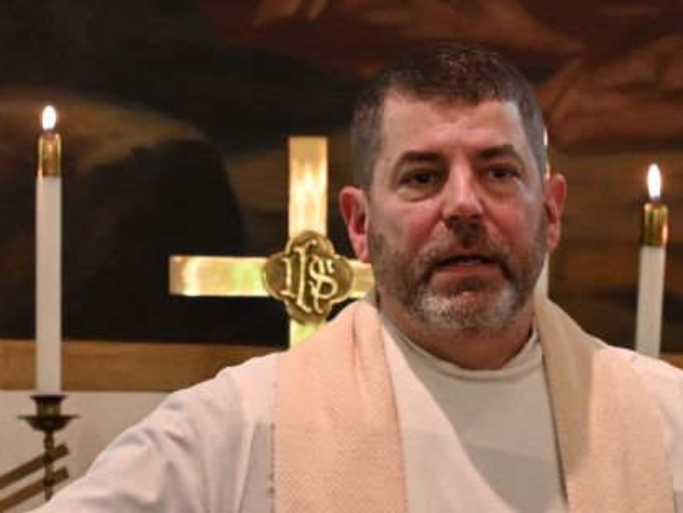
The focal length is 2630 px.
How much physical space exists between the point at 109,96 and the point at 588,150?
3.32ft

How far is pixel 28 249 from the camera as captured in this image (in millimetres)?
5303

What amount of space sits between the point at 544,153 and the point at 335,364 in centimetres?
45

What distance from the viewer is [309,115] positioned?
17.9ft

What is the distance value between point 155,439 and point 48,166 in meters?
1.23

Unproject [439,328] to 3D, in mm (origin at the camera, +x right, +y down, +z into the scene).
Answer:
(144, 105, 3879)

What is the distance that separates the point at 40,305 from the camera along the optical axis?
4.82m

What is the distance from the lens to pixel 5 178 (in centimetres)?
531

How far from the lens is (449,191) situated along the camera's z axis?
3.85 m

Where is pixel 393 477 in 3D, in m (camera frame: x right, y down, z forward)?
(0.07, 0.32, 3.78)

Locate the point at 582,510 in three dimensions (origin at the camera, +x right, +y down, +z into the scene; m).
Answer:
(0.35, 0.37, 3.80)

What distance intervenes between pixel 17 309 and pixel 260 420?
62.1 inches

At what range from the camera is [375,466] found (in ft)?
12.4

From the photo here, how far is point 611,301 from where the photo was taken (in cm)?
551

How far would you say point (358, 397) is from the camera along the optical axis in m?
3.86

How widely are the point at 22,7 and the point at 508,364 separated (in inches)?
70.1

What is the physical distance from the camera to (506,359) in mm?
3978

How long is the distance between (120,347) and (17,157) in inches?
17.1
